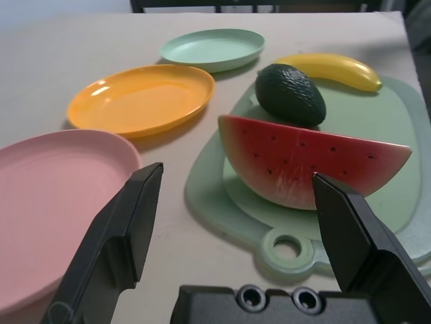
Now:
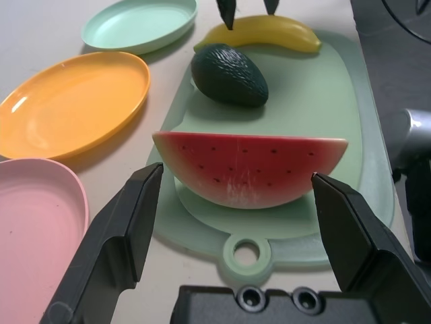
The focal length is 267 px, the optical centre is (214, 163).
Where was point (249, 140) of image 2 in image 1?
[310, 133]
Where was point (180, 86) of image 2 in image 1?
[239, 100]
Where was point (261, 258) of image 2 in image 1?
[302, 255]
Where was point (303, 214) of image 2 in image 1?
hidden
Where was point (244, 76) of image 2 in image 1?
[305, 94]
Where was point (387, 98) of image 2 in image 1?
out of view
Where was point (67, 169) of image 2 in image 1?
[128, 144]
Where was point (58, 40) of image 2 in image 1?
[138, 53]
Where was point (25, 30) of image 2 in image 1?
[112, 43]
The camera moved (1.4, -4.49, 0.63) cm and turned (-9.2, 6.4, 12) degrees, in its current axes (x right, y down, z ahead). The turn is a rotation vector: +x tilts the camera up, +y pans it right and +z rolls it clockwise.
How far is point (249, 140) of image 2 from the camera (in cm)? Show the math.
Same point in image 1: (310, 133)
Lens distortion: small
With the camera's turn undone = (310, 133) rotated by (9.2, -6.4, -12) degrees = (268, 74)
Disparity in y = 74 - 140 = -66 px
Pixels from centre = 74 - 163 = -89 px
Depth = (focal length * move down - pixels from centre * move ahead) / disparity = (267 * (-4.49) - (-89) * 0.63) / (-66) = (-1198.83 - (-56.07)) / (-66) = -1142.76 / (-66) = 17.3 cm
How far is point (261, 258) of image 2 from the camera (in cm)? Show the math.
Same point in image 1: (302, 255)
Lens distortion: small
With the camera's turn undone = (302, 255) rotated by (9.2, -6.4, -12) degrees = (279, 192)
Disparity in y = 192 - 258 = -66 px
Pixels from centre = 192 - 163 = 29 px
Depth = (focal length * move down - pixels from centre * move ahead) / disparity = (267 * (-4.49) - 29 * 0.63) / (-66) = (-1198.83 - 18.27) / (-66) = -1217.1 / (-66) = 18.4 cm
